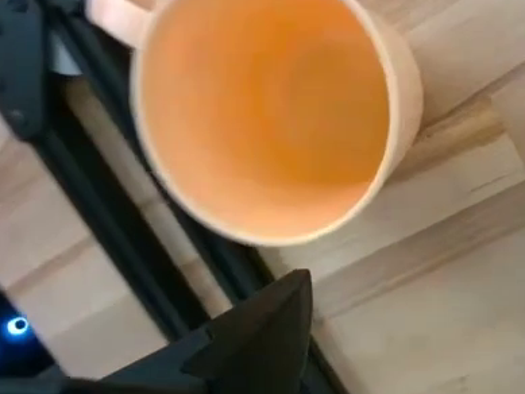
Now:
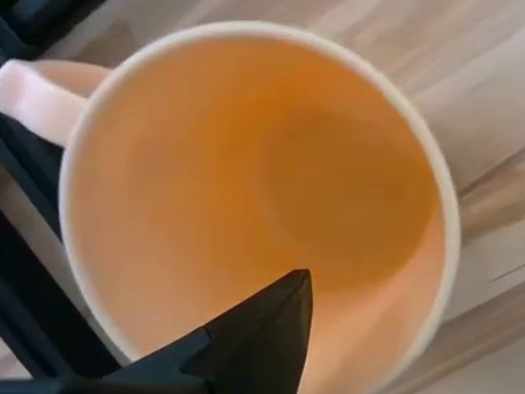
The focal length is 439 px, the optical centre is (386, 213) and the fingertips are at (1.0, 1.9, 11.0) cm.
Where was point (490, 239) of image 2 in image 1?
[467, 156]
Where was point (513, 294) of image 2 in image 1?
[486, 205]
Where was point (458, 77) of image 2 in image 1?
[444, 15]
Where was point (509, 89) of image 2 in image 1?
[487, 27]
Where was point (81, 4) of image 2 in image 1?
out of view
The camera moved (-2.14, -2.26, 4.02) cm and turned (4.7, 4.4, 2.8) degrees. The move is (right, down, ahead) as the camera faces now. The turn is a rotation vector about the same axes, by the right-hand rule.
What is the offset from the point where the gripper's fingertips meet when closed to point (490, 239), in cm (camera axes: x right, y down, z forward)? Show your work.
In image 1: (467, 156)
Lens distortion: small
With the camera's turn undone = (467, 156) rotated by (-4.7, -4.4, -2.8) degrees = (430, 190)
Shift in x = 430 - 490 = -60 px
Pixels from centre = 430 - 386 = 44 px
Depth = (focal length · move right - pixels from centre · move ahead) / shift = (439 · (-2.14) - 44 · 4.02) / (-60) = (-939.46 - 176.88) / (-60) = -1116.34 / (-60) = 18.6 cm
Right of the camera = (x - centre x) · depth / focal length = (490 - 386) · 18.6 / 439 = 4.4 cm
Down from the camera = (y - centre y) · depth / focal length = (239 - 213) · 18.6 / 439 = 1.1 cm
From the fingertips = (right, down, depth) - fingertips = (4.4, 1.1, 18.6) - (1.0, 1.9, 11.0) = (3.4, -0.8, 7.6) cm
Between the fingers? no
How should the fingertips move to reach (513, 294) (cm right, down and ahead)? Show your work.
In image 1: (486, 205)
Lens distortion: small
With the camera's turn undone = (486, 205) rotated by (-4.7, -4.4, -2.8) degrees = (452, 237)
Shift in x = 452 - 513 = -61 px
Pixels from centre = 452 - 386 = 66 px
Depth = (focal length · move right - pixels from centre · move ahead) / shift = (439 · (-2.14) - 66 · 4.02) / (-61) = (-939.46 - 265.32) / (-61) = -1204.78 / (-61) = 19.8 cm
Right of the camera = (x - centre x) · depth / focal length = (513 - 386) · 19.8 / 439 = 5.7 cm
Down from the camera = (y - centre y) · depth / focal length = (294 - 213) · 19.8 / 439 = 3.7 cm
From the fingertips = (right, down, depth) - fingertips = (5.7, 3.7, 19.8) - (1.0, 1.9, 11.0) = (4.7, 1.8, 8.8) cm
Between the fingers? no
